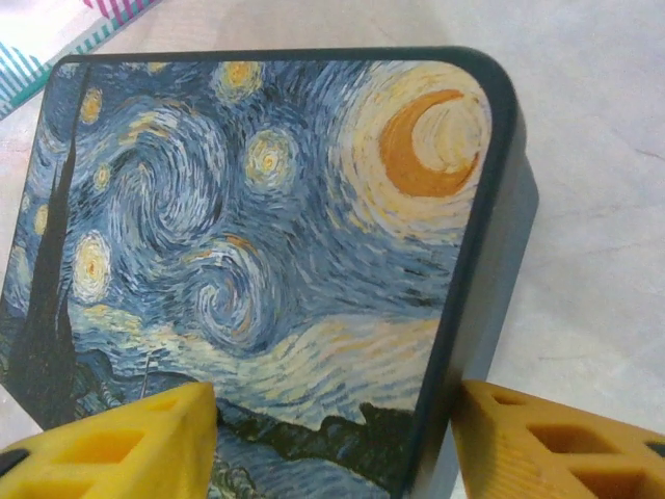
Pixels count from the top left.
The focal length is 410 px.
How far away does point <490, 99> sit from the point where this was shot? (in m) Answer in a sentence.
The camera sees point <490, 99> at a depth of 0.064 m.
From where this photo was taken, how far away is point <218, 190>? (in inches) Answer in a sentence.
The z-distance from the camera to point <218, 190> is 3.7 in.
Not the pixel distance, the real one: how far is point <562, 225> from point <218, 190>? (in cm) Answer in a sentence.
distance from point <562, 225> to point <218, 190> is roughly 10.1 cm
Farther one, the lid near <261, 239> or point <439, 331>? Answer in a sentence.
Given the lid near <261, 239> and point <439, 331>, the farther one from the lens is the lid near <261, 239>.
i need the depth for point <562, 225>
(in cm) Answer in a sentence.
In camera coordinates, point <562, 225> has a depth of 12.3 cm.
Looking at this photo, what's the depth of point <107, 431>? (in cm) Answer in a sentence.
Point <107, 431> is at a depth of 7.1 cm.
